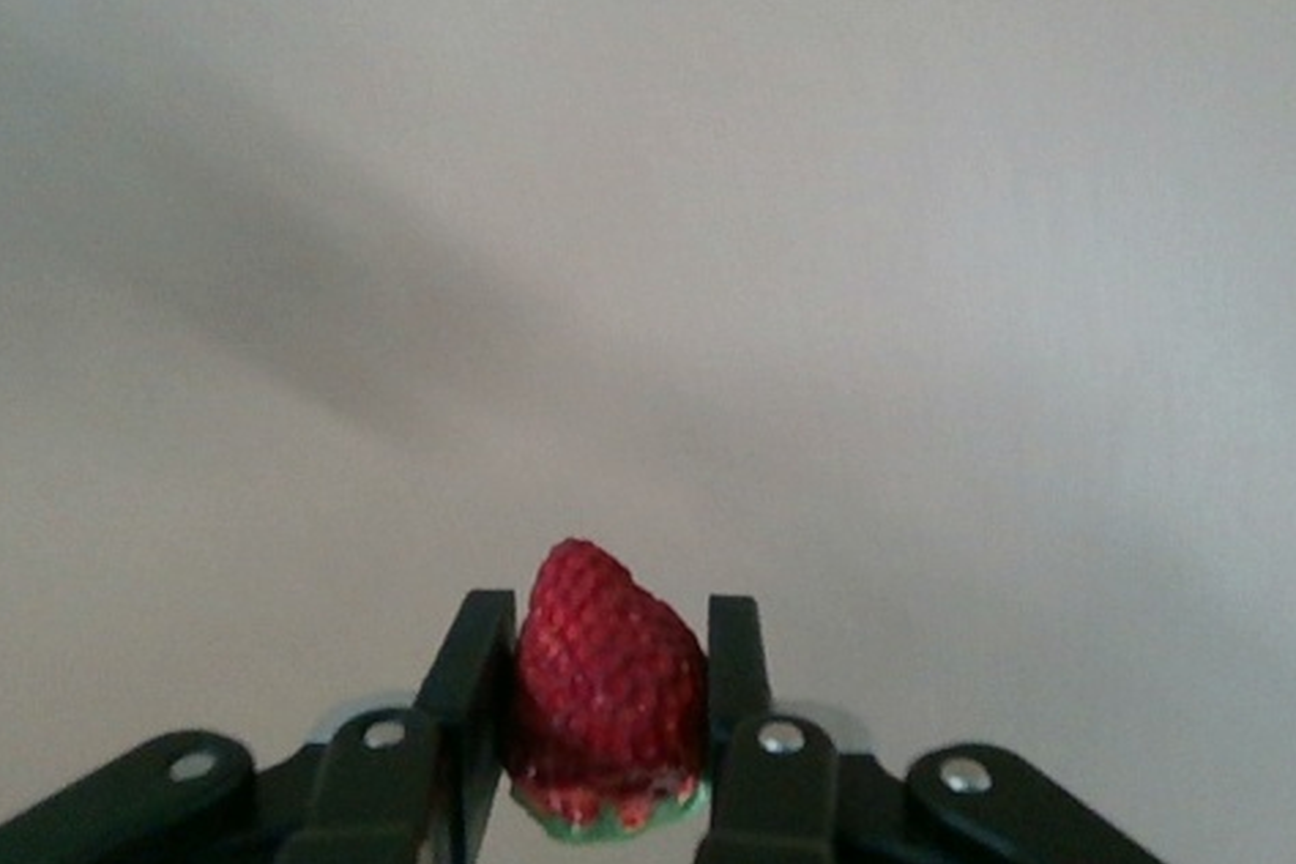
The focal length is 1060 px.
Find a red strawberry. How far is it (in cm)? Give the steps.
Location: (602, 747)
Opposite edges: (605, 553), (605, 838)
Size in pixels = 838 − 553 = 285 px
Actual size ≈ 3.6 cm
Depth = focal length × actual size / size in pixels = 1060 × 3.6 / 285 = 13.4 cm
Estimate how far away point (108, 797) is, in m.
0.105
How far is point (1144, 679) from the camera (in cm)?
29.3
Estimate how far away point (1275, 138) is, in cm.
26.6
